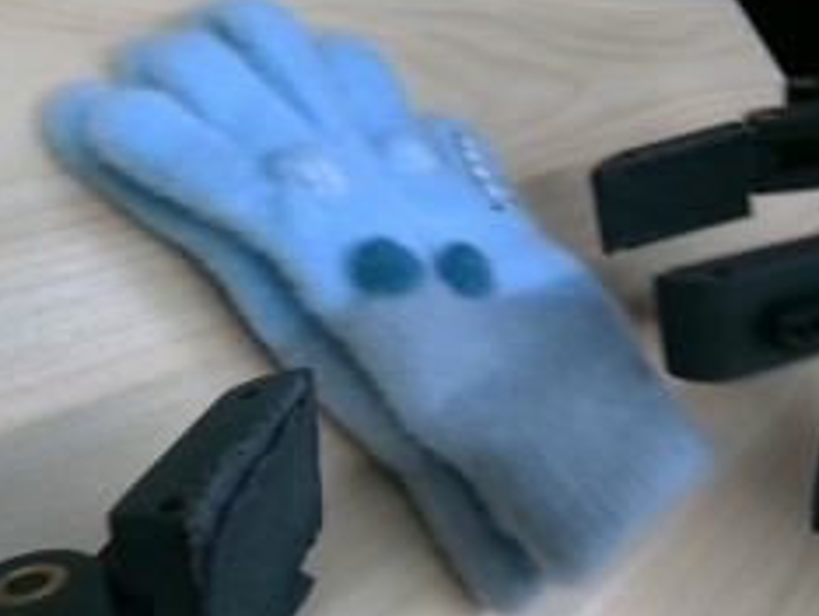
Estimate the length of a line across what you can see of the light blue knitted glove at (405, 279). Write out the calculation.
Physical size ~ 13.0 cm
Endpoints: (158, 39), (650, 517)
Apparent size = sqrt((650 - 158)**2 + (517 - 39)**2) = 686 px
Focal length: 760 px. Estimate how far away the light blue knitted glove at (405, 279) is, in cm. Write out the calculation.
Distance from the camera = focal length * physical size / apparent size = 760 * 13.0 / 686 = 14.4 cm
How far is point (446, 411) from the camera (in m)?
0.135
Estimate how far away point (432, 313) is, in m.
0.139
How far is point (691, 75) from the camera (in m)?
0.331
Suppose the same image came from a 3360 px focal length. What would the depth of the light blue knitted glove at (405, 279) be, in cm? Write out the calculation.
Distance from the camera = focal length * physical size / apparent size = 3360 * 13.0 / 686 = 63.7 cm
